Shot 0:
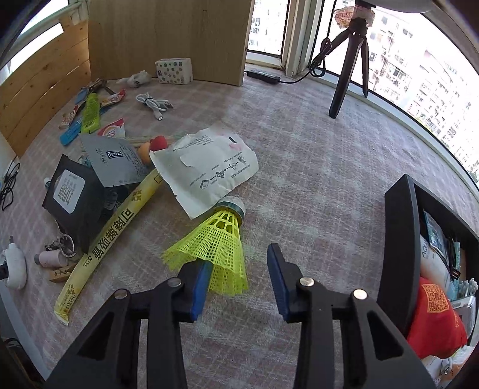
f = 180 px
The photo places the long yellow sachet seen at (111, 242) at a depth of 137 mm.
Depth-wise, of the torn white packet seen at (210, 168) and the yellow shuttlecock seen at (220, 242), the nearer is the yellow shuttlecock.
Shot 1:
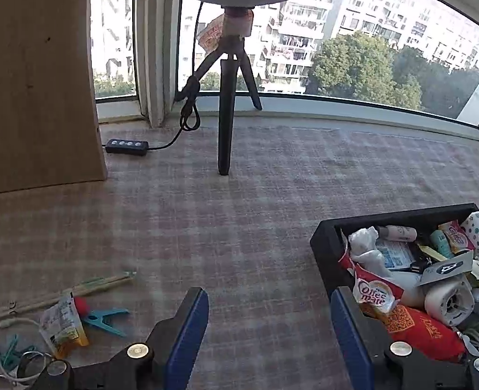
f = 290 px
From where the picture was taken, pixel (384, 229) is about 330 mm away.
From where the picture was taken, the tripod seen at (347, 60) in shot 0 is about 187 mm away.
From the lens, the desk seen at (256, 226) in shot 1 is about 359 mm away.
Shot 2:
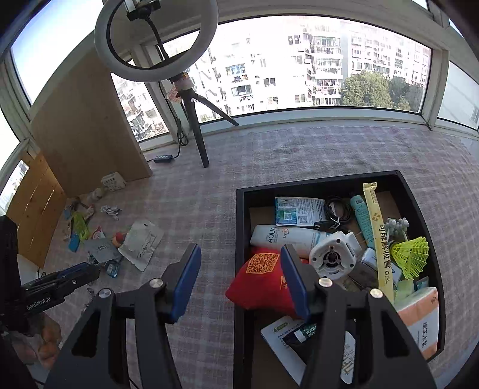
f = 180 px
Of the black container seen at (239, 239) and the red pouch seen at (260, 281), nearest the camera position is the red pouch.
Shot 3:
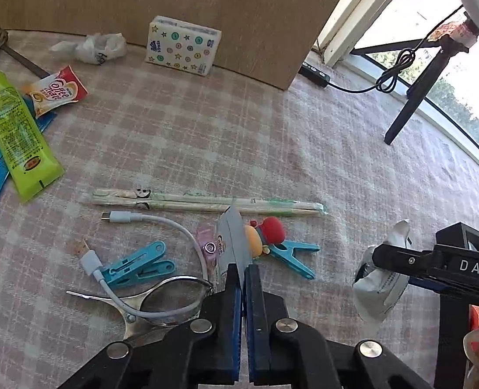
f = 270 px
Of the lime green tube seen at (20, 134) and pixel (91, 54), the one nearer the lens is the lime green tube seen at (20, 134).
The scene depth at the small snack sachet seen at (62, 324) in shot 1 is 231 mm.
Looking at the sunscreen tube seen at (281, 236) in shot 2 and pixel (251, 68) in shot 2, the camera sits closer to the sunscreen tube seen at (281, 236) in shot 2.
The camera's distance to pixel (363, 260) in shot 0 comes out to 147 mm.
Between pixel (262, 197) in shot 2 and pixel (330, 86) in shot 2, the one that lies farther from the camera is pixel (330, 86) in shot 2.
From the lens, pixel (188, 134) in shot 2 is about 515 mm away.
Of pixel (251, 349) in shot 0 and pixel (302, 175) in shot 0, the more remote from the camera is pixel (302, 175) in shot 0.
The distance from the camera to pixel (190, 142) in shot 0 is 160 mm.
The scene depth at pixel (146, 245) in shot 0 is 149 mm.
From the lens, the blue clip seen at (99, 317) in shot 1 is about 255 mm away.
